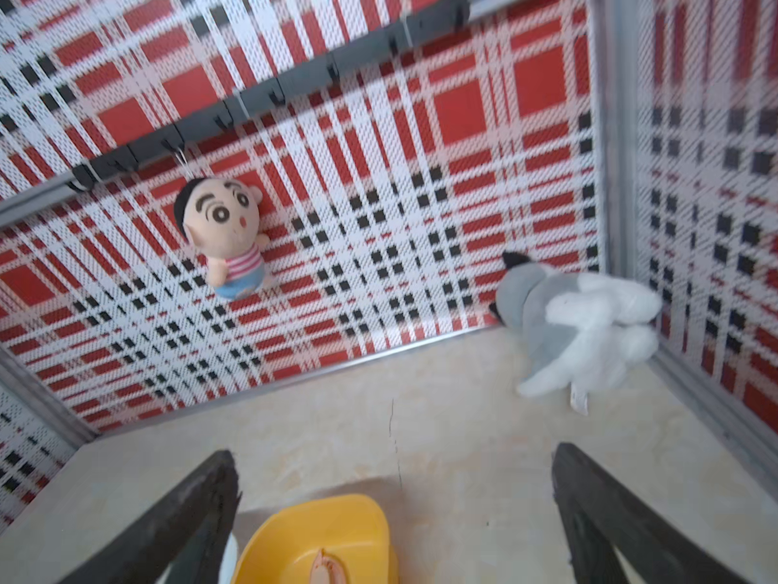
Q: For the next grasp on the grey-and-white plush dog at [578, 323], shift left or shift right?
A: right
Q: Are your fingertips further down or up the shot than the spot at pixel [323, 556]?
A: up
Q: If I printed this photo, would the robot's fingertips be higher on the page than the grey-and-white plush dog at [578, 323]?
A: no
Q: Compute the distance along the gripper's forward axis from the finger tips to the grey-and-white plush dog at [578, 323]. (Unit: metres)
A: 0.275 metres
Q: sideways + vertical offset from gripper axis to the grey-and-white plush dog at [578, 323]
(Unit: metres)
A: right 0.227 metres, then down 0.123 metres
